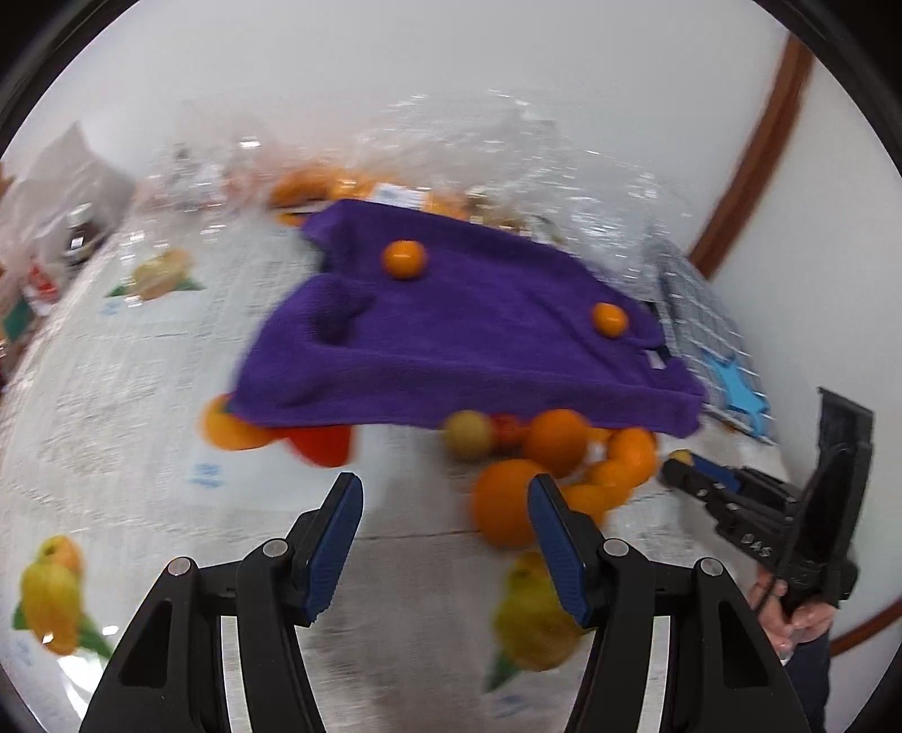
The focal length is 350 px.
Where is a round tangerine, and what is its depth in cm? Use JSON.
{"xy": [405, 258], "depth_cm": 25.3}
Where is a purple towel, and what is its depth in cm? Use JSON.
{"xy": [493, 332], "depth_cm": 26.2}
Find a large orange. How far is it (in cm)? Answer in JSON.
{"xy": [499, 512], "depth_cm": 14.3}
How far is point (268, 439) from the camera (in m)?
0.153
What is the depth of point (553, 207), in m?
0.362
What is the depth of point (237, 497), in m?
0.130
